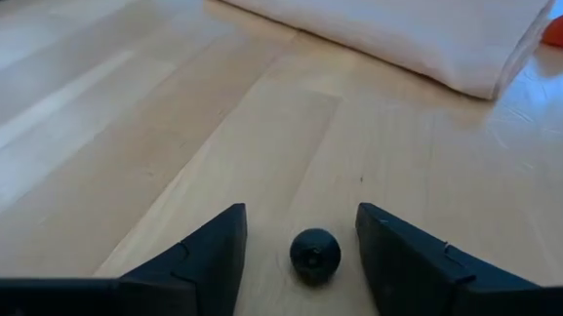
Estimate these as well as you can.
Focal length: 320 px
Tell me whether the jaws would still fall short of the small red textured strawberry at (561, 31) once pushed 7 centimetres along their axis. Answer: Yes
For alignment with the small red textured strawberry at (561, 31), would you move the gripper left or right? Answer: Going by the photo, right.
